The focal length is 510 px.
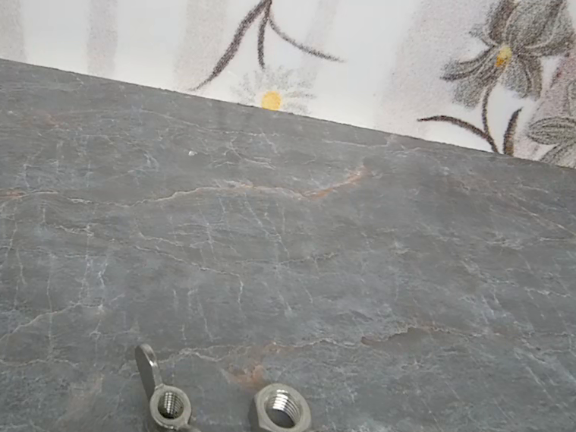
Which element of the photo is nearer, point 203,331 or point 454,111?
point 203,331

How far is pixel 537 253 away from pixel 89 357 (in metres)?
0.303

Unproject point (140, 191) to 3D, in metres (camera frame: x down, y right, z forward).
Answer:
(-0.015, -0.101, 0.331)

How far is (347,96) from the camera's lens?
0.497 metres

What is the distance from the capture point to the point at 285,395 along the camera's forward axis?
0.235 m

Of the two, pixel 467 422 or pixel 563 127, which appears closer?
pixel 467 422

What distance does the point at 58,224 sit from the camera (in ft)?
0.944

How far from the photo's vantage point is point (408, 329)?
0.304 m

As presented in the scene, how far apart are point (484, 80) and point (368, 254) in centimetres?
23.8

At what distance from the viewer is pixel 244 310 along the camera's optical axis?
280 millimetres

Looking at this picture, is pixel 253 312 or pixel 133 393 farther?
pixel 253 312

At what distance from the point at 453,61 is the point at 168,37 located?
25.4cm

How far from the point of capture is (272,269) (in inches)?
12.16

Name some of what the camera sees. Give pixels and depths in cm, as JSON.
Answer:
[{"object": "tabletop", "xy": [136, 240], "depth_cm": 29.6}]

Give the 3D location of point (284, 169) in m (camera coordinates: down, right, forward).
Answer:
(-0.034, -0.005, 0.396)

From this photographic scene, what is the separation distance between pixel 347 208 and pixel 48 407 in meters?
0.236

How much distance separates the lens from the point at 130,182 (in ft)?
1.101

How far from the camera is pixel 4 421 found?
0.644 feet
